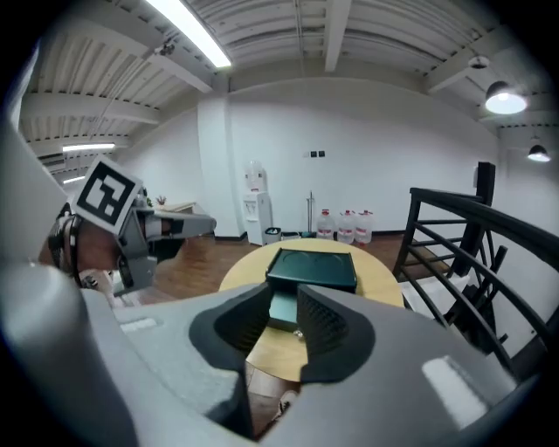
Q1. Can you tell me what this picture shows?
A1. A wide-angle view past a gripper's dark fingers shows a dark green box on a wooden table, in a white-walled room with a water dispenser, large water bottles and a black railing.

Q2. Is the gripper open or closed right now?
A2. Partly open

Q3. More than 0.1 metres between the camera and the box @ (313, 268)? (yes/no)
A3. yes

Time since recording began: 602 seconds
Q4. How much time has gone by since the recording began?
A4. 602 seconds have gone by since the recording began.

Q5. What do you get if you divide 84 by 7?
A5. Dividing 84 by 7 gives 12.

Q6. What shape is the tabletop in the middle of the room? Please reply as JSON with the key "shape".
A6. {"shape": "round"}

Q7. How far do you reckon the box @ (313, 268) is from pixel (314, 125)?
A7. 1.88 metres

